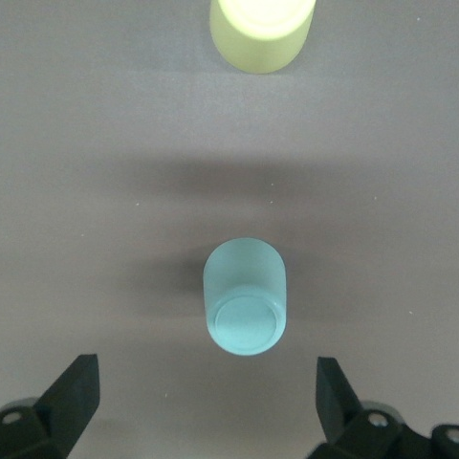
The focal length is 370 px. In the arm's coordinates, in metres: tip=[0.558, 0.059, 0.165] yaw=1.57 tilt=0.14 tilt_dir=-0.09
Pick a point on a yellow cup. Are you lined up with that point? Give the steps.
Yellow cup: pixel (259, 35)
Spot straight below the gripper: (222, 262)
Offset right in the image ≈ 0.026 m
Offset up in the image ≈ 0.154 m
Image right, in the arm's axes = (cos(yaw), sin(yaw)) = (cos(1.57), sin(1.57)) = (0.001, 1.000)
Image up, in the arm's axes = (-sin(yaw), cos(yaw)) = (-1.000, 0.001)
Move = offset right × image right + offset up × image up = 0.026 × (0.001, 1.000) + 0.154 × (-1.000, 0.001) = (-0.154, 0.026) m
New position = tip + move = (0.558, 0.059) + (-0.154, 0.026) = (0.404, 0.085) m
Length of the move = √((-0.154)² + 0.026²) = 0.156 m
Lined up (within 0.02 m)? 0.156 ≥ 0.02, so no
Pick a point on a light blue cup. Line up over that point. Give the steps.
Light blue cup: pixel (245, 276)
Spot straight below the gripper: (222, 262)
Offset right in the image ≈ 0.018 m
Offset up in the image ≈ -0.001 m
Image right, in the arm's axes = (cos(yaw), sin(yaw)) = (cos(1.57), sin(1.57)) = (0.001, 1.000)
Image up, in the arm's axes = (-sin(yaw), cos(yaw)) = (-1.000, 0.001)
Move = offset right × image right + offset up × image up = 0.018 × (0.001, 1.000) + (-0.001) × (-1.000, 0.001) = (0.001, 0.018) m
New position = tip + move = (0.558, 0.059) + (0.001, 0.018) = (0.559, 0.077) m
Length of the move = √(0.001² + 0.018²) = 0.018 m
Lined up before moving (within 0.02 m)? 0.018 < 0.02, so yes
